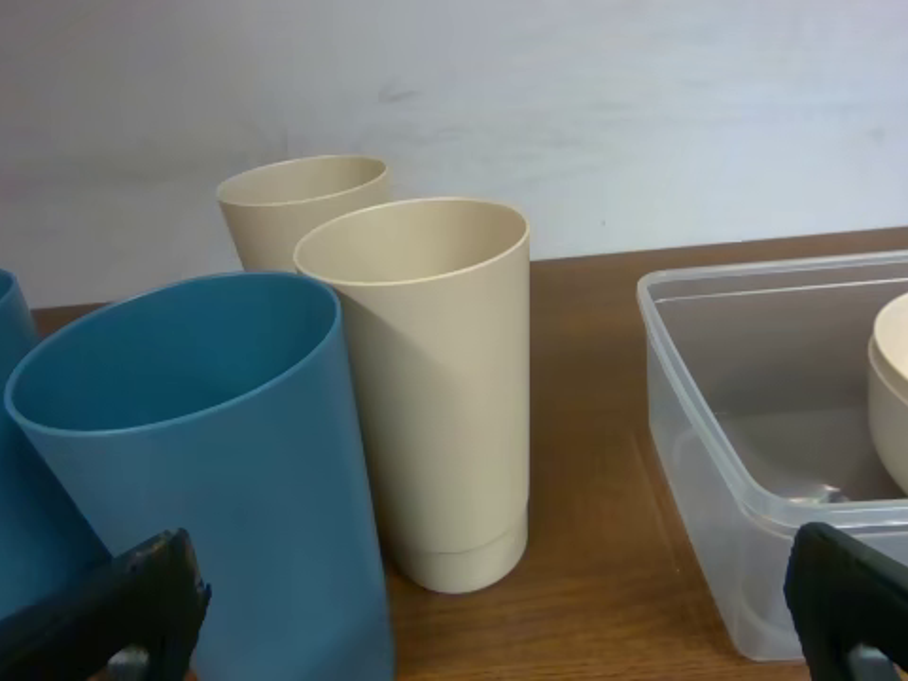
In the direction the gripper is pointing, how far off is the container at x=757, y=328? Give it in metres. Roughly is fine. Still 0.26 m.
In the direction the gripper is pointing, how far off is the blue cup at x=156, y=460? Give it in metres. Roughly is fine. Still 0.06 m.
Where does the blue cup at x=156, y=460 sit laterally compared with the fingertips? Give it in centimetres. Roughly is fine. It's 9 cm left.
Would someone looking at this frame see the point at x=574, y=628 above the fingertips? No.
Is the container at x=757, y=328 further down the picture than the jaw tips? No.
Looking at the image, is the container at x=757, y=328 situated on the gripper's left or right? I'm going with right.
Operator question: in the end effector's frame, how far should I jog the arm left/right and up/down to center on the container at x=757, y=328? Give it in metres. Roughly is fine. The gripper should go 0.15 m right and 0.08 m down.
